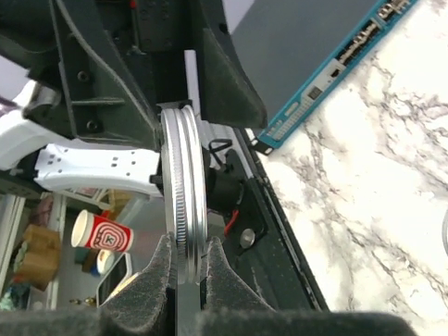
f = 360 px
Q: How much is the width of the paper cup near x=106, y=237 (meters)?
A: 0.072
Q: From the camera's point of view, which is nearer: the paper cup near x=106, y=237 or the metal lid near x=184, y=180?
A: metal lid
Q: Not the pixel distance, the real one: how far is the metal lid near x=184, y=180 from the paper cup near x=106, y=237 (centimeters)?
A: 76.2
